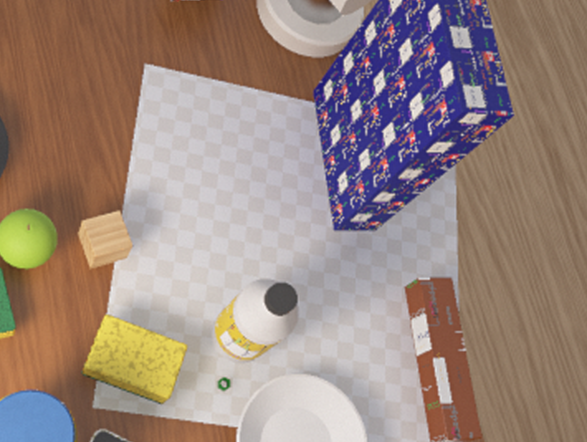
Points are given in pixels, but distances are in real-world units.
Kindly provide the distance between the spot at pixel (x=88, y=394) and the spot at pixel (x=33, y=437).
5.8 inches
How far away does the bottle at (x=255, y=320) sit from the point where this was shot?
32.0 inches
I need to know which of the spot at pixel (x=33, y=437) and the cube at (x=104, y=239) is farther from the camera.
The cube at (x=104, y=239)
